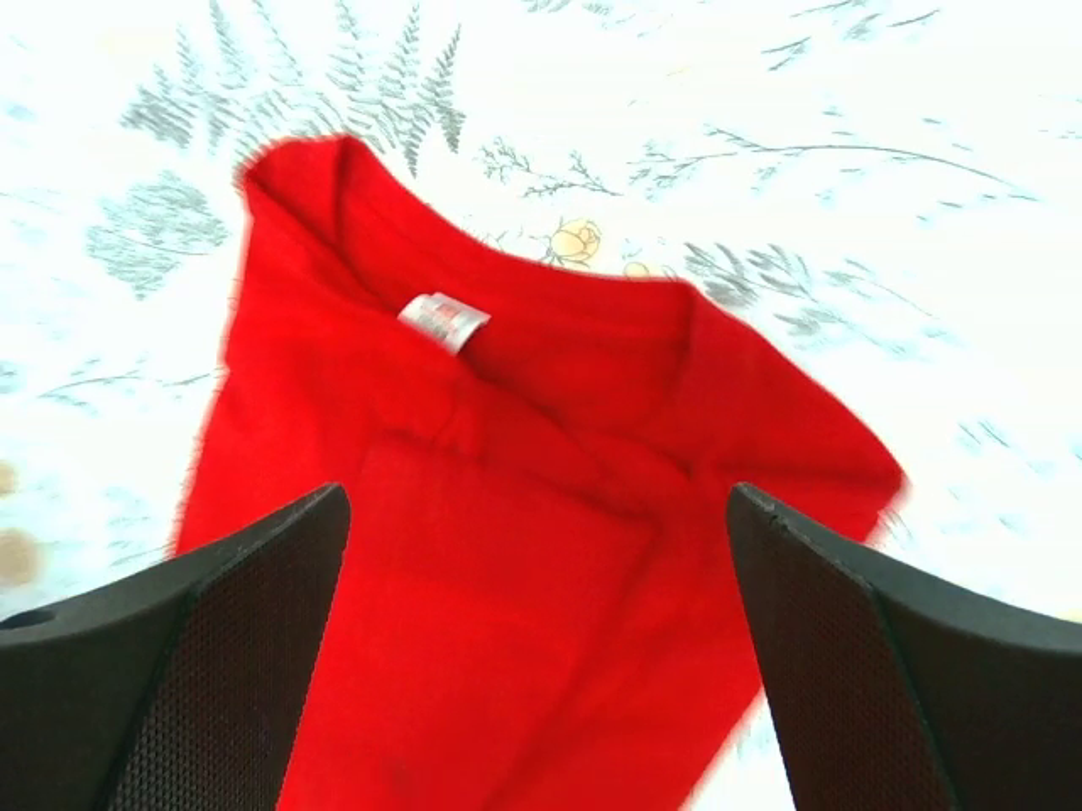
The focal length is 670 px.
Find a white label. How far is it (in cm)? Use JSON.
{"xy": [445, 320], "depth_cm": 26.5}
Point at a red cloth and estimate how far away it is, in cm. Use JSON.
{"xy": [538, 642], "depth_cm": 26.6}
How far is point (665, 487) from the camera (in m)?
0.25
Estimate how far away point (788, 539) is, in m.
0.11
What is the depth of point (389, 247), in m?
0.26
